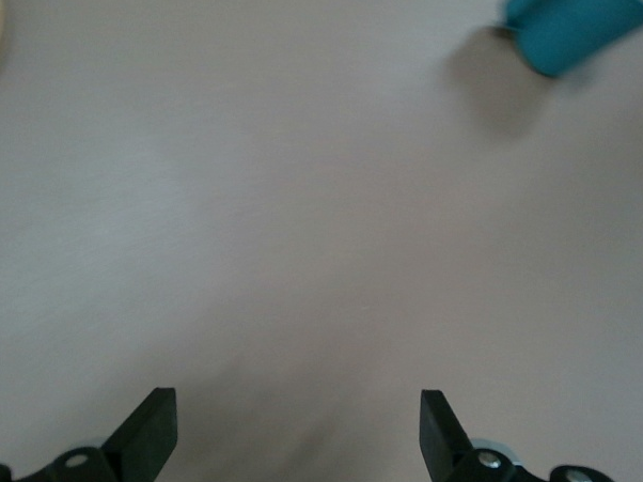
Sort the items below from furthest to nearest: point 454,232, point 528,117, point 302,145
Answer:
point 528,117
point 454,232
point 302,145

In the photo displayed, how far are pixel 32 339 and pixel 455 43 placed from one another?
36.5cm

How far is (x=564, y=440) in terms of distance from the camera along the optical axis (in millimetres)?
320

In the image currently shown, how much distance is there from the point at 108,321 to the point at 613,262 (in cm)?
40.8

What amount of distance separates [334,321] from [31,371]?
6.70 inches

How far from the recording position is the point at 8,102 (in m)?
0.229

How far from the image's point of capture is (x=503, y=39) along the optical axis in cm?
36.6

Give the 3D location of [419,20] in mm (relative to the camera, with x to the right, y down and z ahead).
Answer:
(80, -179, 335)

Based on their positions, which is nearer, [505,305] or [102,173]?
[102,173]

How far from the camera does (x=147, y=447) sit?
12.7 cm

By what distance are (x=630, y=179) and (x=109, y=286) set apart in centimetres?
45.6

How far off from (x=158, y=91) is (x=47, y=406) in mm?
188

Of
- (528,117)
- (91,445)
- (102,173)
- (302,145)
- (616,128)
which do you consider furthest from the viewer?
(616,128)

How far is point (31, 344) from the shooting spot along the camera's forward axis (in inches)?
8.49

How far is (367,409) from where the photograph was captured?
0.271 meters

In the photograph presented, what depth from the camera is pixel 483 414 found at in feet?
0.983

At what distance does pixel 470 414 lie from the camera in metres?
0.296

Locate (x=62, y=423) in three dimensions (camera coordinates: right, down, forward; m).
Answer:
(-0.135, 0.095, 0.215)

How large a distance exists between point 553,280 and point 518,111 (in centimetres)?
14.9

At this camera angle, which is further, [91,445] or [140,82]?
[140,82]

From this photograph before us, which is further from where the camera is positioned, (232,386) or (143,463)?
(232,386)

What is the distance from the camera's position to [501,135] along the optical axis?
0.347 m

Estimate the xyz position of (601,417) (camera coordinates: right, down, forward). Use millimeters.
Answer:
(232, 146, 337)
